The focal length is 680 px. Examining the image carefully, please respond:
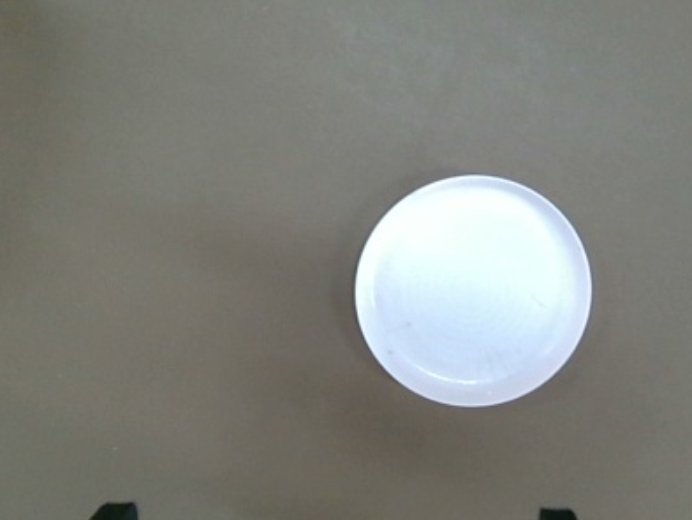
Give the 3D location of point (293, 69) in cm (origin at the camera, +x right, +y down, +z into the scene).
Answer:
(-4.1, -14.8, 54.0)

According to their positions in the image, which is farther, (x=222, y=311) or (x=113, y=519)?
(x=222, y=311)

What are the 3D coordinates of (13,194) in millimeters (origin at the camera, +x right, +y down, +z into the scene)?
(-272, -53, 576)

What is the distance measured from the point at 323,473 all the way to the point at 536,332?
218 millimetres

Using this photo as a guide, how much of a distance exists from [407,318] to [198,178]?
20.3cm

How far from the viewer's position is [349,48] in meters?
0.53

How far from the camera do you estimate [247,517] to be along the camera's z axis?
59.9 centimetres

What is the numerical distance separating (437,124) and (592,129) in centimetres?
12.1

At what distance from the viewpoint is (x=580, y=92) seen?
0.52 meters

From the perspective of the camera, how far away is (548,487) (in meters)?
0.57

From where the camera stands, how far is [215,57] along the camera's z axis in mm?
544

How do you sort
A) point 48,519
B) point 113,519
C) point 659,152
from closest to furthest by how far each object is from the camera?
point 113,519, point 659,152, point 48,519

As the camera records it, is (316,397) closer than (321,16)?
No

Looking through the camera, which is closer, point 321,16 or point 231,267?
point 321,16

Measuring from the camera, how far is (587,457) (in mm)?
561

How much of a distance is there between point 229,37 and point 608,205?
325 millimetres

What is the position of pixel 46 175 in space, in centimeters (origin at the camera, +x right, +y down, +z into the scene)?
(-24.3, -6.9, 57.1)

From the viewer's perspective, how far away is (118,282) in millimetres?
578

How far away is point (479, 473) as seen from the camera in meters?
0.57

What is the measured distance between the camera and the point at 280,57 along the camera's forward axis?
53.9 centimetres

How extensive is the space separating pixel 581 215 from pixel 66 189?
1.372 ft

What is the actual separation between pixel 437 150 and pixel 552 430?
252 millimetres

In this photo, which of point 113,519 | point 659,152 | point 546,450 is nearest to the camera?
point 113,519
